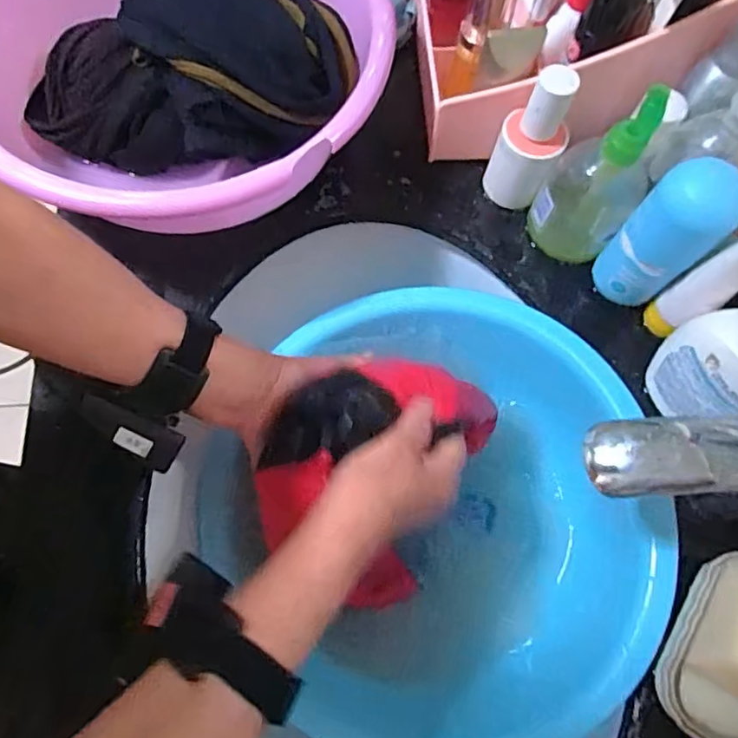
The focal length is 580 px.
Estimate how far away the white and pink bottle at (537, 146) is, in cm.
45.4
